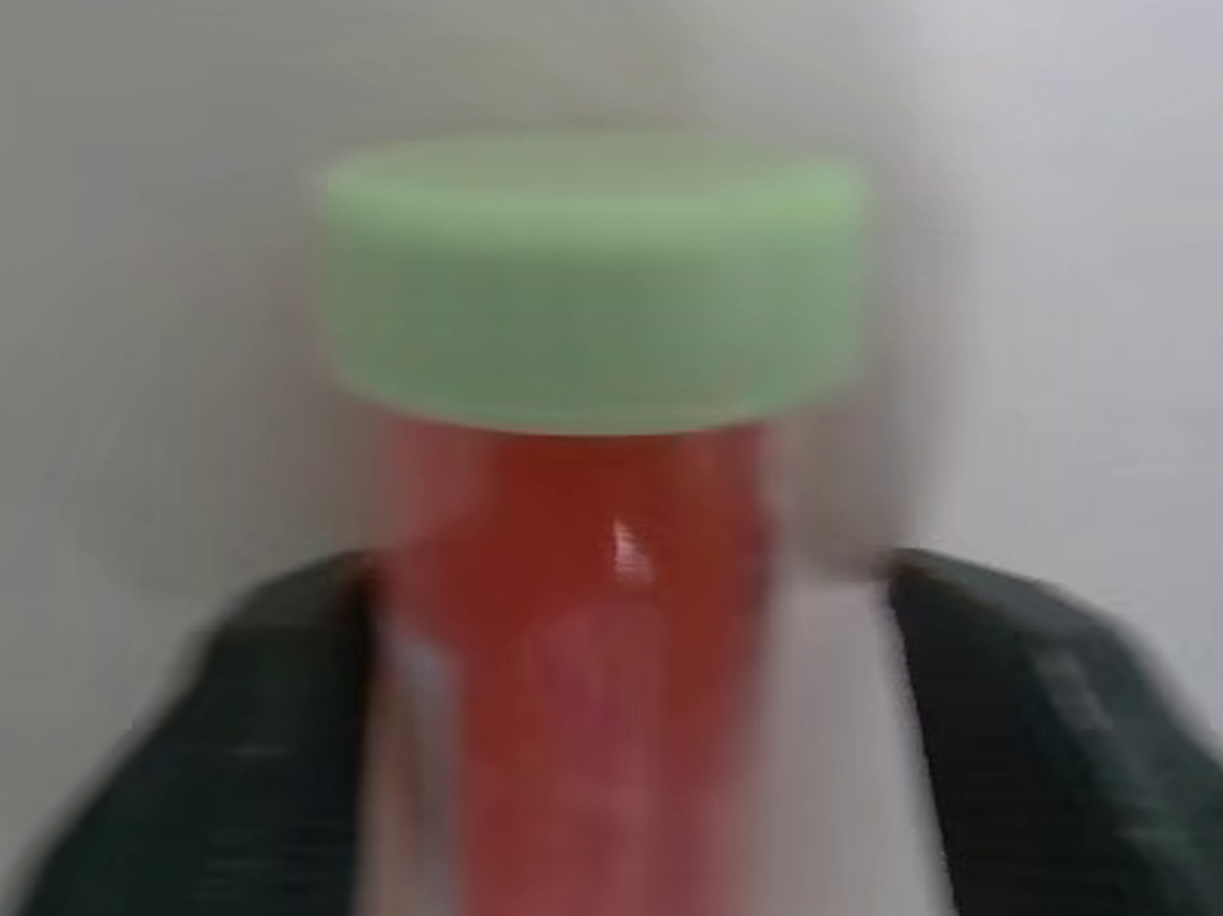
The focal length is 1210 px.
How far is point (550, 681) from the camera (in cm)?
8.6
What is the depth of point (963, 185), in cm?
9.0
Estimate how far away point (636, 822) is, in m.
0.09
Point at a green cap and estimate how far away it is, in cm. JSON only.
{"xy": [590, 283], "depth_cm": 7.2}
